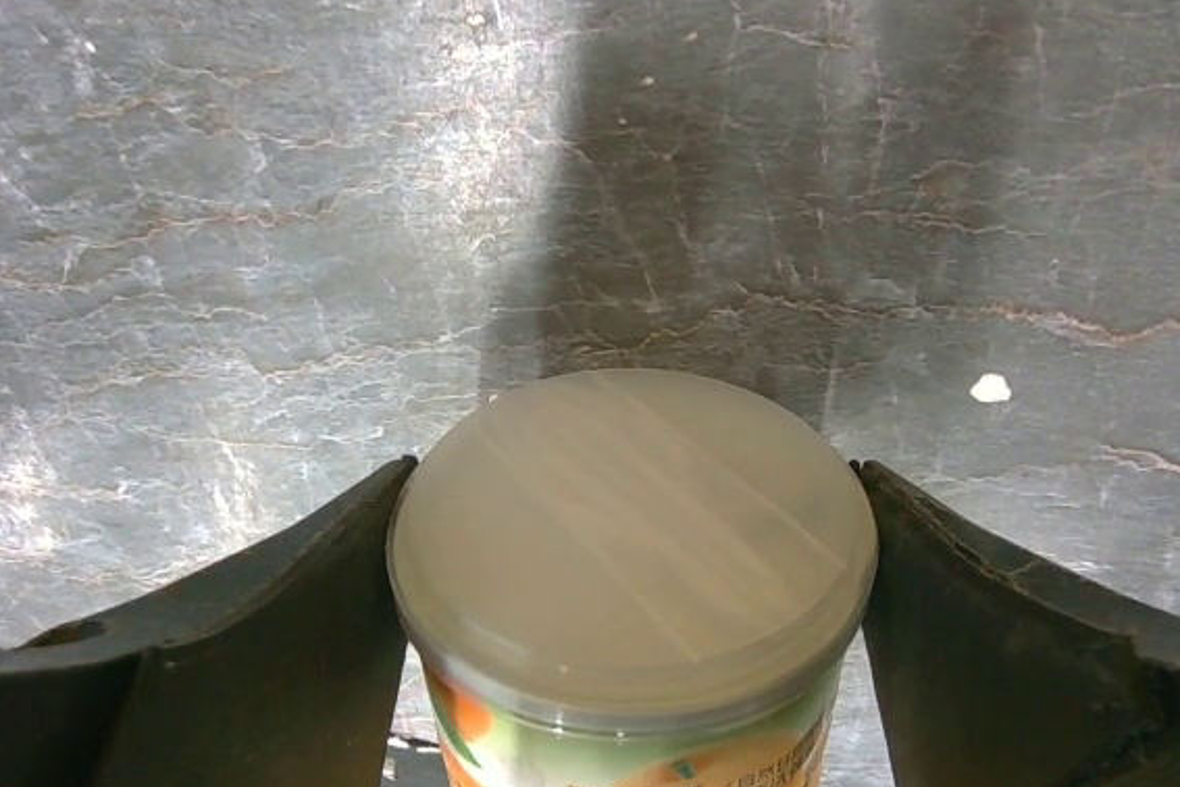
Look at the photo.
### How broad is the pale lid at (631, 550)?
7 centimeters.

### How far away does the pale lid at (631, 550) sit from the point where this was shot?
12 centimeters.

